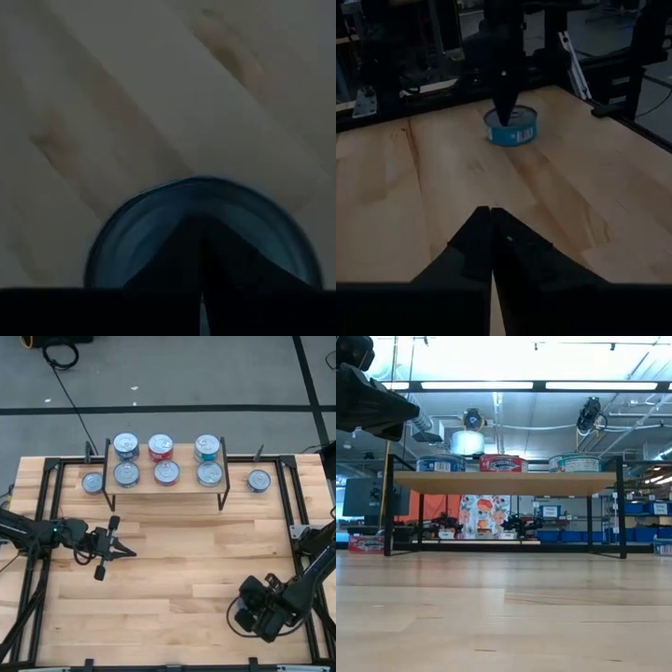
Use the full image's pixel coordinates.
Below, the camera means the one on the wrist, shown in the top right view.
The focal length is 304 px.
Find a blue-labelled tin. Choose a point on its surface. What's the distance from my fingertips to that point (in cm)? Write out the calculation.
Where the fingertips would meet: at (495, 223), depth ≈ 11.0 cm
Blue-labelled tin: at (510, 127), depth ≈ 45.9 cm
Ahead = object depth - fingertip depth = 45.9 - 11.0 = 34.9 cm
Right of the fingertips ≈ 5.6 cm
Down from the fingertips ≈ -8.5 cm
Total distance = √(ahead² + right² + down²) = √(34.9² + 5.6² + (-8.5)²) = 36.4 cm
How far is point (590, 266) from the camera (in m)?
0.275
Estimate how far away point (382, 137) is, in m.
0.558
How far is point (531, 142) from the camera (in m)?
0.471
